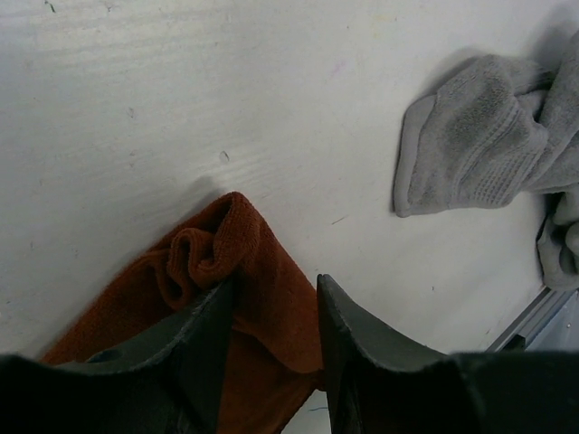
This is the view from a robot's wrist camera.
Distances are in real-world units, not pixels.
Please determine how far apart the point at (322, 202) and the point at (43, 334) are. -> approximately 13.9 cm
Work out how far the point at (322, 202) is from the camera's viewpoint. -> approximately 19.8 cm
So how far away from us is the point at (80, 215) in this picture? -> approximately 12.9 cm
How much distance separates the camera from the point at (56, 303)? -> approximately 13.3 cm
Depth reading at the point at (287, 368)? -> approximately 20.4 cm
